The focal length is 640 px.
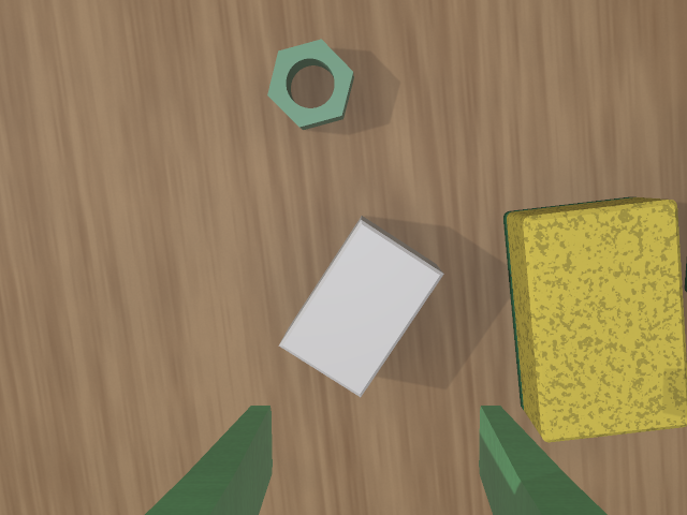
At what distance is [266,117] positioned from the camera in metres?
0.288

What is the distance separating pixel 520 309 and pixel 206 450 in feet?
0.524

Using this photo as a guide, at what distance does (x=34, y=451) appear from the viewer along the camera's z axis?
31.1 centimetres

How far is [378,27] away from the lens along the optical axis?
0.281 metres

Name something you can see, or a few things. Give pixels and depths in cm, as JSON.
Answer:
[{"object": "nut", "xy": [303, 60], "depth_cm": 27.0}, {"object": "sponge", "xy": [598, 317], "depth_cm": 25.2}, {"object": "block", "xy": [361, 306], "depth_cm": 26.2}]

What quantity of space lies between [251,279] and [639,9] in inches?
8.21

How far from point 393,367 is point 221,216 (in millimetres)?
105

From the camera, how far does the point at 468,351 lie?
29.7 cm

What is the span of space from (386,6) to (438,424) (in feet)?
0.625

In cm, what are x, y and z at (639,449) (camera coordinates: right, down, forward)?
(14.0, 9.1, 29.9)

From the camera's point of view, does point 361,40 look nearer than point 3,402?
Yes

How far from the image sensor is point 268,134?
289 millimetres

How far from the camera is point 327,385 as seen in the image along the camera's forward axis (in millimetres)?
301

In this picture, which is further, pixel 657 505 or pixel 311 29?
pixel 657 505

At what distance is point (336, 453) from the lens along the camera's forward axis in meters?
0.305

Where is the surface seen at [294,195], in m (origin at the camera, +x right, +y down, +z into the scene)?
(-0.022, -0.028, 0.291)

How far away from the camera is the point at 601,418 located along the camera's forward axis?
0.257 metres
